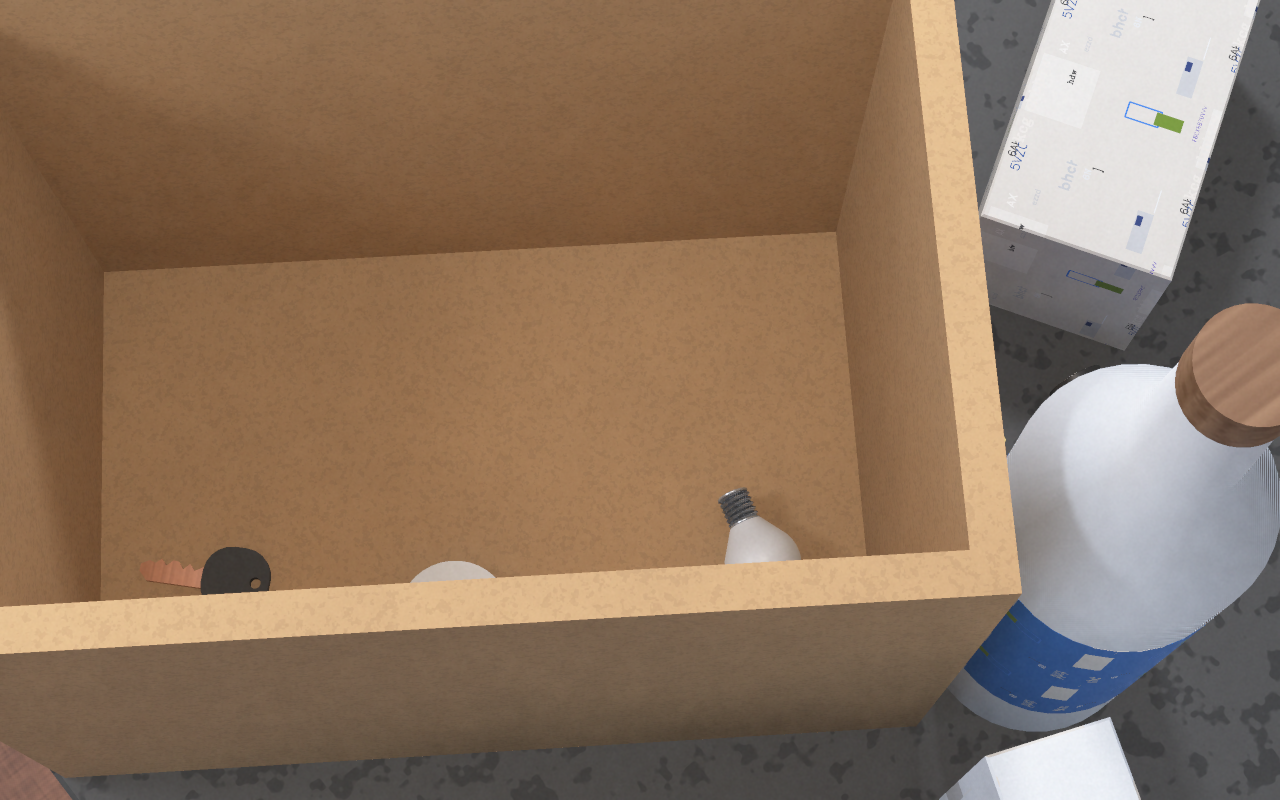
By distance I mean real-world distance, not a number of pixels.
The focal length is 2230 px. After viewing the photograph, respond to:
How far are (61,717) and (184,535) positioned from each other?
14.6 centimetres

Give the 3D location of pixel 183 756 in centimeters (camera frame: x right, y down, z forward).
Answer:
(-15.4, 12.0, 75.2)

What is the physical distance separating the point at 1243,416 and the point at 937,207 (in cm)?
13.0

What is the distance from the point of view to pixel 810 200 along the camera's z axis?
2.657ft

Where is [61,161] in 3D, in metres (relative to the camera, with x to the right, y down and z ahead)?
(-0.191, -0.079, 0.737)

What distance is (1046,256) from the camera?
30.59 inches

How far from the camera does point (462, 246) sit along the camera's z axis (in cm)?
83.2

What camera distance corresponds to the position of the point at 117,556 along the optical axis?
0.80m

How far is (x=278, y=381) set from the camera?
2.698 ft

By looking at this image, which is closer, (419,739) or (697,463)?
(419,739)

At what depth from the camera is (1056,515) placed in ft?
1.98

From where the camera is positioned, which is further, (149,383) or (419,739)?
(149,383)

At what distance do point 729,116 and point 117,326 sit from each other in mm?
251

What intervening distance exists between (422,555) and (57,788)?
0.99 meters

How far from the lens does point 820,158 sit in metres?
0.77

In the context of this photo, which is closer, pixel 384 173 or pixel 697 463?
pixel 384 173

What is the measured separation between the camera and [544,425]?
0.82m
